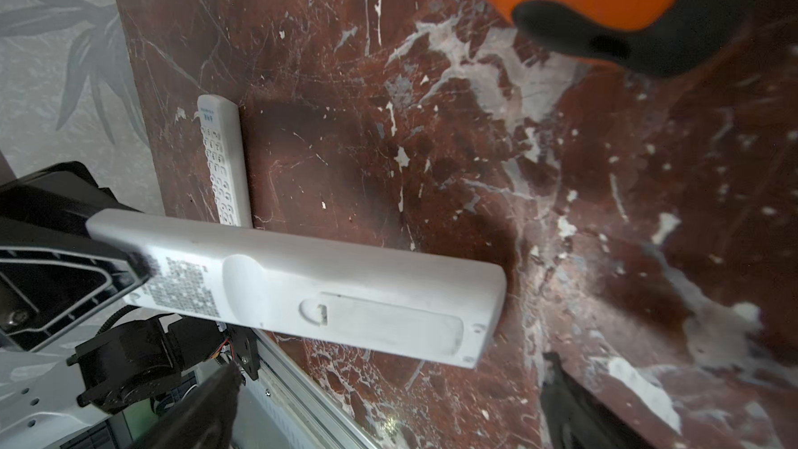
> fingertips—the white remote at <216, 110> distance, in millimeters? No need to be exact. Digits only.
251
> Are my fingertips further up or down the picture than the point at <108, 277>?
down
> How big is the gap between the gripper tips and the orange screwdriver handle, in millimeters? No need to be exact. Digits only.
113
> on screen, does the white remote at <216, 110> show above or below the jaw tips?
above
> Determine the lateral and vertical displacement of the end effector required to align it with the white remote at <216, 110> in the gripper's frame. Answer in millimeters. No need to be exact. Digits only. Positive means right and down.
(-141, -41)
